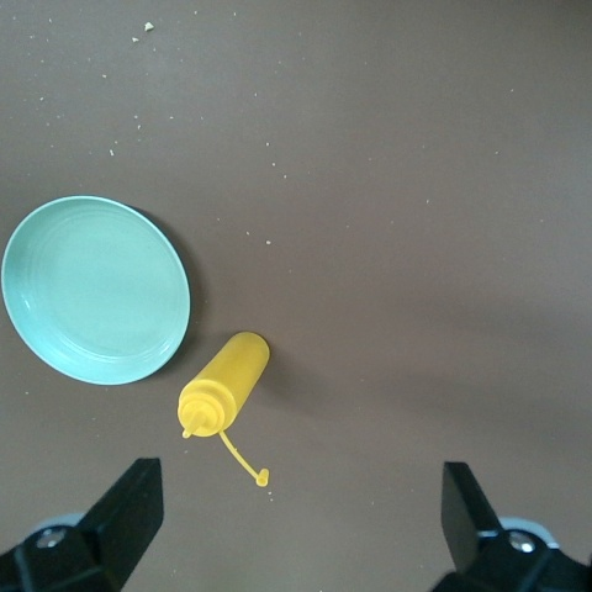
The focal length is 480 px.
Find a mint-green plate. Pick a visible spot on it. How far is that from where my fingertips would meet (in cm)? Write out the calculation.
Where the fingertips would meet: at (307, 471), depth ≈ 16.4 cm
Mint-green plate: at (95, 289), depth ≈ 50.4 cm
Ahead = object depth - fingertip depth = 50.4 - 16.4 = 34.0 cm
Right of the fingertips ≈ -24.7 cm
Down from the fingertips ≈ -6.9 cm
Total distance = √(ahead² + right² + down²) = √(34.0² + (-24.7)² + (-6.9)²) = 42.6 cm
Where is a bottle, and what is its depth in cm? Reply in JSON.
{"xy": [213, 397], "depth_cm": 37.2}
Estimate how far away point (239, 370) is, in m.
0.425
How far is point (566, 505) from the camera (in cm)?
53.3
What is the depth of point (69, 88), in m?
0.460
